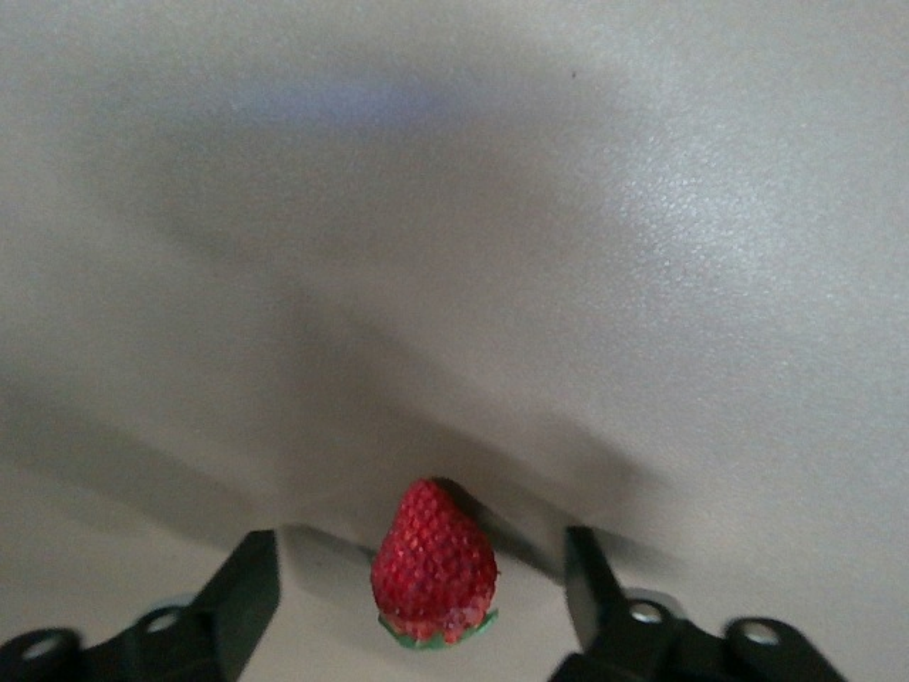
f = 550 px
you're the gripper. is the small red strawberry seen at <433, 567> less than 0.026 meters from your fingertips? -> No
